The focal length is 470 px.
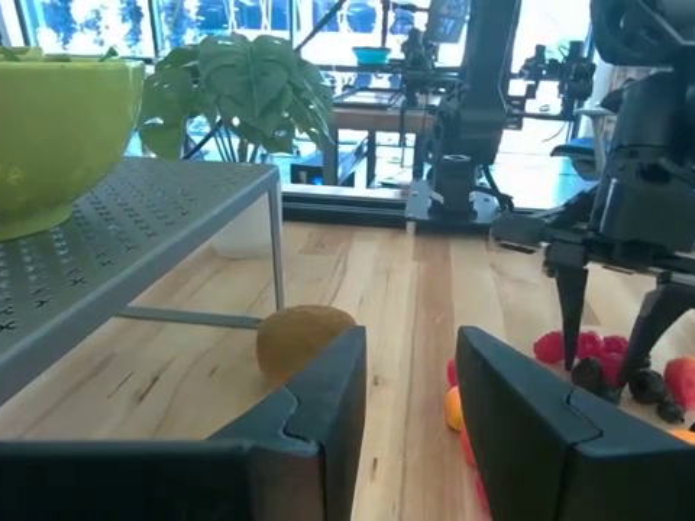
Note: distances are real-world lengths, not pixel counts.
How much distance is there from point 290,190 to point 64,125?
20.89 inches

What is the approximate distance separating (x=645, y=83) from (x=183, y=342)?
37.9 centimetres

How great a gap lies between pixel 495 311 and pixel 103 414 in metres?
0.319

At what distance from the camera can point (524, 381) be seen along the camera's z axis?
7.4 cm

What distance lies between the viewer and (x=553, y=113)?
1.998m

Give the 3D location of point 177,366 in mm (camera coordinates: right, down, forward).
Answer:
(-123, 78, 349)

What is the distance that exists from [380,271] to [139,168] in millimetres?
257

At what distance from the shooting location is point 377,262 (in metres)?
0.523

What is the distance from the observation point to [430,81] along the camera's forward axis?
1809 millimetres

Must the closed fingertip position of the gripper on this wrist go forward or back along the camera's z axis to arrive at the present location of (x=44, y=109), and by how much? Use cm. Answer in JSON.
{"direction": "forward", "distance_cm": 6.8}

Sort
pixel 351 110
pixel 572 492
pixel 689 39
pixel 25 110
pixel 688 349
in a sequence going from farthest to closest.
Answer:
1. pixel 351 110
2. pixel 688 349
3. pixel 689 39
4. pixel 25 110
5. pixel 572 492

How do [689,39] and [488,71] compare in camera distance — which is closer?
[689,39]

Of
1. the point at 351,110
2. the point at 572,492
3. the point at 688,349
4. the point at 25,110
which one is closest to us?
the point at 572,492

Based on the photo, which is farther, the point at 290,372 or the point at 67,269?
the point at 290,372

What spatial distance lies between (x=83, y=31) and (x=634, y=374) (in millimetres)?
4530

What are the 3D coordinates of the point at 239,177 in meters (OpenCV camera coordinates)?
(-0.072, -0.056, 0.320)

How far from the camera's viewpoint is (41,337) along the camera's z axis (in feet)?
0.474

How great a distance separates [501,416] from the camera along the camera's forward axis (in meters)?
0.077

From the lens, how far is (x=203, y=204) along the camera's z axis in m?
0.265

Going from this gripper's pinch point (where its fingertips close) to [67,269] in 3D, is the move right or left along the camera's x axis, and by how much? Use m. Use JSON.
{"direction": "left", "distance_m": 0.124}

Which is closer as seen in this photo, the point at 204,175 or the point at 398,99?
the point at 204,175

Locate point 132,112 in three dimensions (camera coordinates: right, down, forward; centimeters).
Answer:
(-10.0, -6.9, 22.6)

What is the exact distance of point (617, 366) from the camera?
1.047ft

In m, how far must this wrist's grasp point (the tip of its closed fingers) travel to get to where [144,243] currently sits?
0.148

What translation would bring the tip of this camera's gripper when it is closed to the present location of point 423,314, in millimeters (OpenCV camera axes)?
(52, 29, 310)

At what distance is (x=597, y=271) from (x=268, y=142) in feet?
1.242

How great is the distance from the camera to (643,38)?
0.279 metres
